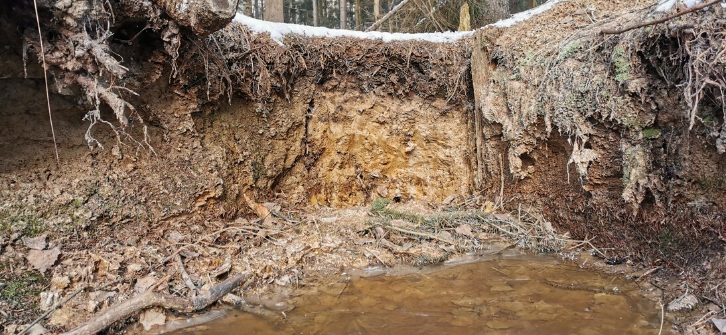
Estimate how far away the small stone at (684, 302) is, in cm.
290.0
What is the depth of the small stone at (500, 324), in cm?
284.8
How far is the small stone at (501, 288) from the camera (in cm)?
340.4
